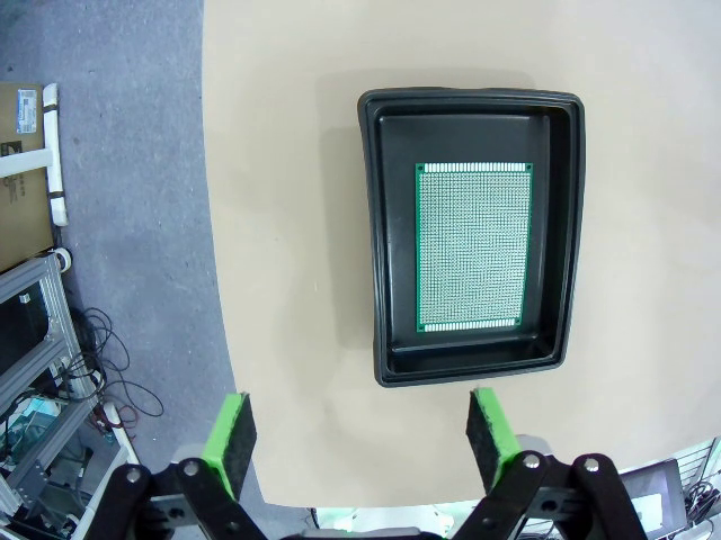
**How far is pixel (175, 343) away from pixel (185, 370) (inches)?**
About 4.5 in, straight-line.

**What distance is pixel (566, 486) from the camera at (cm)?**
The camera is 8.6 cm from pixel (566, 486).

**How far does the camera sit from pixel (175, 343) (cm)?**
Around 132.1 cm.

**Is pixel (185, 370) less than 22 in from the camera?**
No

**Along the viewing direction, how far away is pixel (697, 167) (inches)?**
It's roughly 9.7 in from the lens.

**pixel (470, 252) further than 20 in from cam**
No

